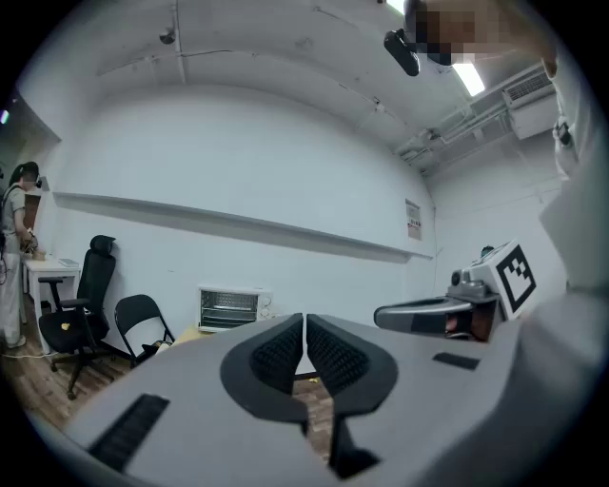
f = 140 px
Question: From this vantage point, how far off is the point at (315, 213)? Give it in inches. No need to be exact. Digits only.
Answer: 49

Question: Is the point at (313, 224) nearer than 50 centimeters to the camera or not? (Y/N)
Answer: N

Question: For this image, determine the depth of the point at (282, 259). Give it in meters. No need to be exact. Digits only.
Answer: 1.26

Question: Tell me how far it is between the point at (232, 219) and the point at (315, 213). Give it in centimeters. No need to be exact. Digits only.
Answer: 72

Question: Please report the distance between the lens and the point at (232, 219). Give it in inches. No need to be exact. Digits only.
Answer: 45

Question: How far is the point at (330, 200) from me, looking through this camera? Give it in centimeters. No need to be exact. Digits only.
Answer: 134

